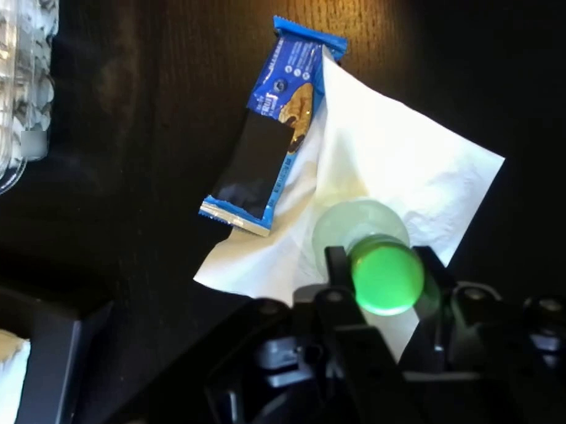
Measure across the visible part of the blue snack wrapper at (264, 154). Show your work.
Physical size ≈ 13.5 cm
Opposite edges: (236, 227), (313, 30)
Size in the image = √((313 − 236)² + (227 − 30)²) = 212 px
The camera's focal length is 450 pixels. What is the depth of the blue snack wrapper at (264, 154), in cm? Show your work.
Depth = focal length × physical size ÷ size in the image = 450 × 13.5 ÷ 212 = 28.7 cm
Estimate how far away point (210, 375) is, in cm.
9.4
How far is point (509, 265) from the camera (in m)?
0.316
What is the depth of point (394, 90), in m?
0.306
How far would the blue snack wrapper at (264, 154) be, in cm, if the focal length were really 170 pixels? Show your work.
Depth = focal length × physical size ÷ size in the image = 170 × 13.5 ÷ 212 = 10.8 cm
